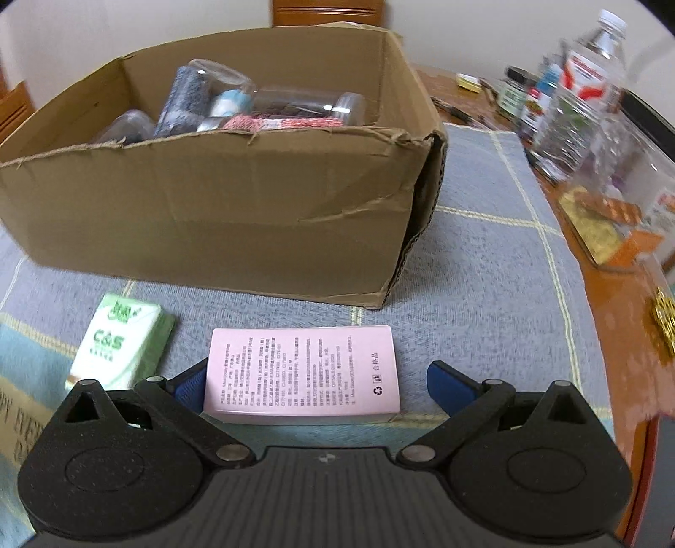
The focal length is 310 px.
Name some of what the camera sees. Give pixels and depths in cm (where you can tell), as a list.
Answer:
- green tissue pack [120,341]: 13.4 cm
- cardboard box [210,210]: 11.3 cm
- clear container [633,176]
- pink box [301,370]: 11.4 cm

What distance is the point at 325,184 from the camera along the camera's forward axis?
0.100 metres

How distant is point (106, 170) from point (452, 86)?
1.717ft

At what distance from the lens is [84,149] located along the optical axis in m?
0.085

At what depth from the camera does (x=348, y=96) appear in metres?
0.220

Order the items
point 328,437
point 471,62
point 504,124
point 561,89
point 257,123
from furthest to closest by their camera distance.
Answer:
1. point 471,62
2. point 504,124
3. point 561,89
4. point 257,123
5. point 328,437

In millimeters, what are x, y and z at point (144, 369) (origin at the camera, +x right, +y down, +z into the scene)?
(-93, 41, 137)

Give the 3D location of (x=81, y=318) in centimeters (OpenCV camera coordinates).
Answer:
(-16.4, 1.9, 16.2)

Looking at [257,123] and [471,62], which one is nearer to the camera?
[257,123]

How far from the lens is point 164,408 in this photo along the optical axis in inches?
2.78

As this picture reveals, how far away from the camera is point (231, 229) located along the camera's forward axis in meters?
0.121

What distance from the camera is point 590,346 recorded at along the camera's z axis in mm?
156

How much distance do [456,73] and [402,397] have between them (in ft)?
2.022

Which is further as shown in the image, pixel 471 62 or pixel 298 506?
pixel 471 62

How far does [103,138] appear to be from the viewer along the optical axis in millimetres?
209

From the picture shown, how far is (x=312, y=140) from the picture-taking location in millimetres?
87

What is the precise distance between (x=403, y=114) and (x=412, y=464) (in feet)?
0.497

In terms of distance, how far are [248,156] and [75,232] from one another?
12.2 cm
